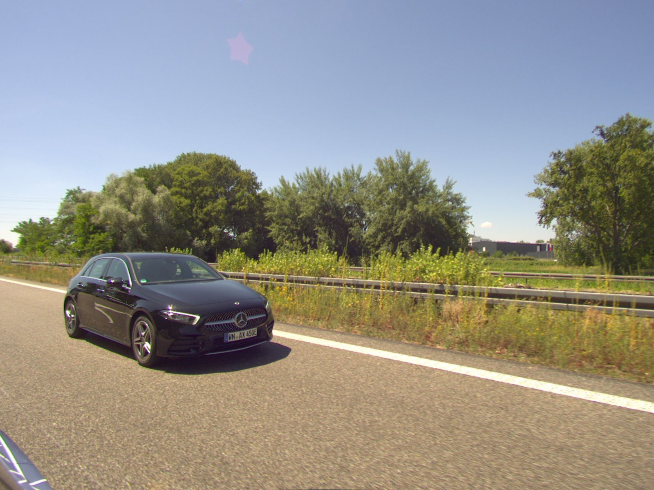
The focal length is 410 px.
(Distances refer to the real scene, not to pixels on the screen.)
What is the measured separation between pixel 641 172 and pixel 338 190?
1822 inches

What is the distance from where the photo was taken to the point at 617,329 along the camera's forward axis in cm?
565

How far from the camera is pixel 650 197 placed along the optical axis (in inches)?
2355

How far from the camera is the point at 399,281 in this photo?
908 cm

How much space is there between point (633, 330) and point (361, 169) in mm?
39070

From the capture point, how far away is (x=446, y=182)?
40492 millimetres

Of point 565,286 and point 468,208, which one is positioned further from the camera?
point 468,208

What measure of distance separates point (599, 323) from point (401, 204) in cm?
2970

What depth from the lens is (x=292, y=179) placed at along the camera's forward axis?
1801 inches

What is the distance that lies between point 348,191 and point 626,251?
47.8m

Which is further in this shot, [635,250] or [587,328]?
[635,250]

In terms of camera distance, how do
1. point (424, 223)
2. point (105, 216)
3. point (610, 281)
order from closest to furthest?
point (610, 281), point (424, 223), point (105, 216)

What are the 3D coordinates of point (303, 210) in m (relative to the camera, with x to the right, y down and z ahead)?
(-2.52, -3.51, 43.31)

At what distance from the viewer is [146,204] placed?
76705mm

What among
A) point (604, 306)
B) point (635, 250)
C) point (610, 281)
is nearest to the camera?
point (604, 306)

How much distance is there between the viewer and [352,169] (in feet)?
145

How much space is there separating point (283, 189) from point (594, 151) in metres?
47.8

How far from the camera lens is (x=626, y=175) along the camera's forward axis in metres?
63.2

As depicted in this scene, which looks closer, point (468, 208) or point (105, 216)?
point (468, 208)

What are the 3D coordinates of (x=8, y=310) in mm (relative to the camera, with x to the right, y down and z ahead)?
(-8089, 1627, 10405)

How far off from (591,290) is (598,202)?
247 ft

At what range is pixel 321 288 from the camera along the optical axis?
9283 mm

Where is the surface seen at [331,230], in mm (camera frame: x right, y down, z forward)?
(518, -1511, 43002)
